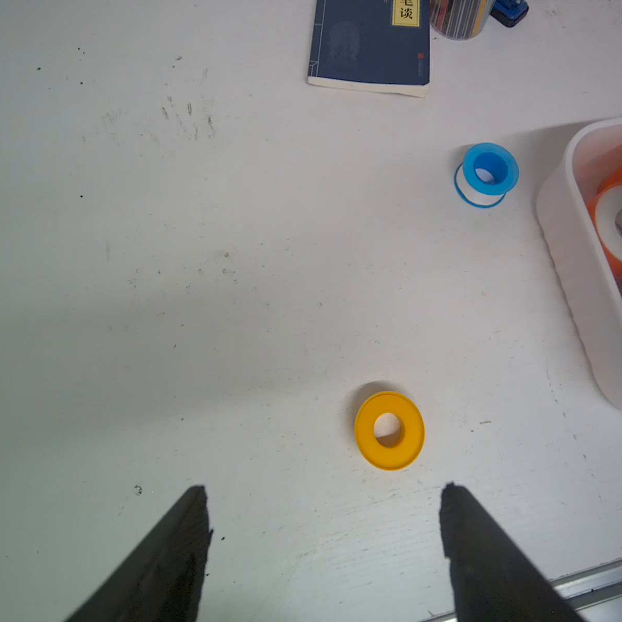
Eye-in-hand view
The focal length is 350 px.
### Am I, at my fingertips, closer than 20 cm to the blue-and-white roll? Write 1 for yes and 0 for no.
0

